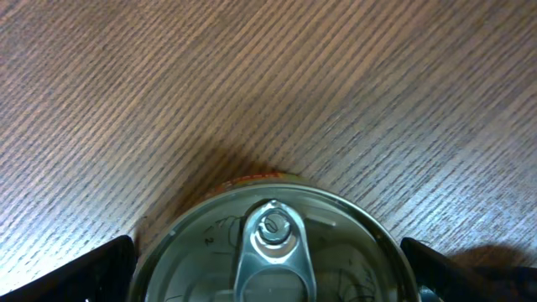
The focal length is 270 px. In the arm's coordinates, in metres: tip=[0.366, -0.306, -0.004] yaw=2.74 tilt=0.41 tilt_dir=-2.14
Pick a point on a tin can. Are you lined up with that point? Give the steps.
Tin can: at (277, 242)
Where the gripper would land: (265, 250)
Offset right in the picture ≈ 0.001 m
Offset up in the picture ≈ 0.010 m
Picture right, in the arm's axes = (cos(yaw), sin(yaw)) = (cos(2.74), sin(2.74)) = (-0.920, 0.391)
Picture up, in the arm's axes = (-sin(yaw), cos(yaw)) = (-0.391, -0.920)
Move = offset right · picture right + offset up · picture up = 0.001 · (-0.920, 0.391) + 0.010 · (-0.391, -0.920) = (-0.005, -0.009) m
Goal = tip + move = (0.366, -0.306) + (-0.005, -0.009) = (0.361, -0.315) m
Length of the move = √((-0.005)² + (-0.009)²) = 0.010 m
Lined up (within 0.02 m)? 0.010 < 0.02, so yes
